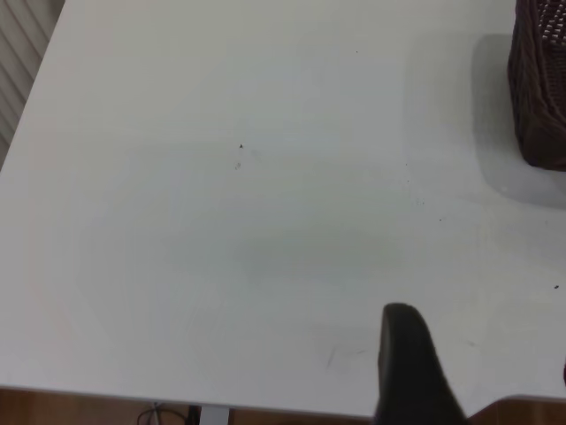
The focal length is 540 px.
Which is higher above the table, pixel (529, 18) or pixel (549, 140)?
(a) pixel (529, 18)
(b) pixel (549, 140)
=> a
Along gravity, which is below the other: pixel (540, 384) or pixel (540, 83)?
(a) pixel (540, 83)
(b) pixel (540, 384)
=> b
